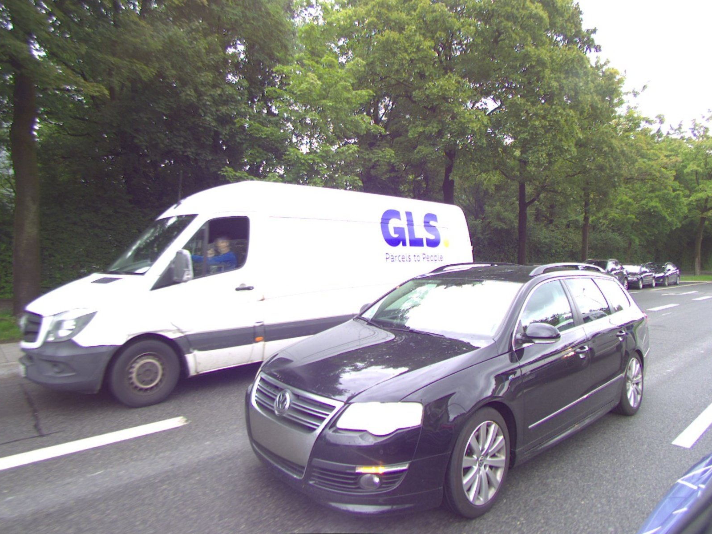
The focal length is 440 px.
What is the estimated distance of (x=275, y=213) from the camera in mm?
5761

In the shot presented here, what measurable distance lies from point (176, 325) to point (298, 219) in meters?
2.13

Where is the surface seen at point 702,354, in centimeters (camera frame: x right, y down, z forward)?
(543, 132, 720)

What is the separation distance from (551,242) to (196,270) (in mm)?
35963

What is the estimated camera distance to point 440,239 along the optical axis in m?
8.08

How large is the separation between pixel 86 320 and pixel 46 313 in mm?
674

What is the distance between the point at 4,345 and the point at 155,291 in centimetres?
464

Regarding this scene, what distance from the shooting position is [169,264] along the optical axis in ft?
15.8

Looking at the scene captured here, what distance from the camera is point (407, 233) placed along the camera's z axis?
7.46 meters

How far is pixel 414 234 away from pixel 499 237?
24728 mm

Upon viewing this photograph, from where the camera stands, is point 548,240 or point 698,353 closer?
point 698,353

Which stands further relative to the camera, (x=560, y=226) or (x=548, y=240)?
(x=560, y=226)

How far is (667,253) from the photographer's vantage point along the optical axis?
1957 inches

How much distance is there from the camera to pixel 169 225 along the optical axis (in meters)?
6.37

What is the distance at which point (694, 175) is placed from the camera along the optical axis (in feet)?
126

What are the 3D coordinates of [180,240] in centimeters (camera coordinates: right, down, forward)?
(-193, -28, 478)

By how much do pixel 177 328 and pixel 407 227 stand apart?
4.13m

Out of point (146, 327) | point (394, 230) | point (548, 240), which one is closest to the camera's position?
point (146, 327)

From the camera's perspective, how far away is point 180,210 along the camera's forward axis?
5.74 m

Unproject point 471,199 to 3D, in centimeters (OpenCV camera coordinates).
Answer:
(919, -518, 3553)

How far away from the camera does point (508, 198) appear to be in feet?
106

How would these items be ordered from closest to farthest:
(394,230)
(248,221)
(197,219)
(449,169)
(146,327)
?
(146,327), (197,219), (248,221), (394,230), (449,169)

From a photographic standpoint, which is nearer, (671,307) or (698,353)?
(698,353)
